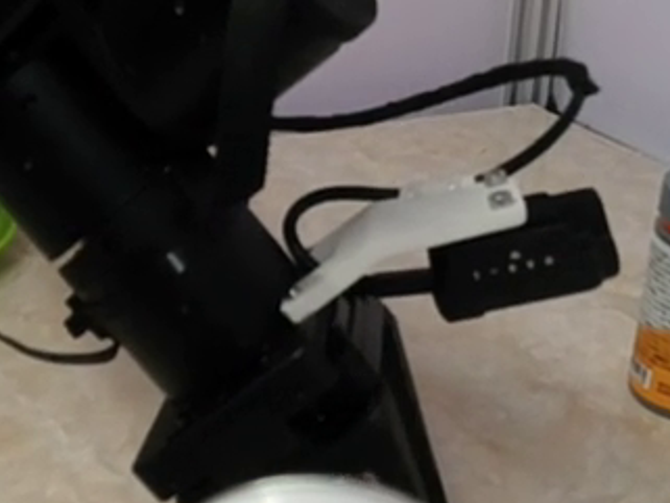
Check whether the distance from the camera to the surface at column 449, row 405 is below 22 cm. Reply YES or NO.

NO

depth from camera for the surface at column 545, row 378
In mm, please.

512 mm

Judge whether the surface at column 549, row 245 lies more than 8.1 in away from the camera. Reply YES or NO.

YES

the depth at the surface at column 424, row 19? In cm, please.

91.9 cm

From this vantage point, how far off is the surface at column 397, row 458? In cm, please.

29.7 cm

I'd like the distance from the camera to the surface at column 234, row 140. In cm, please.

26.3 cm

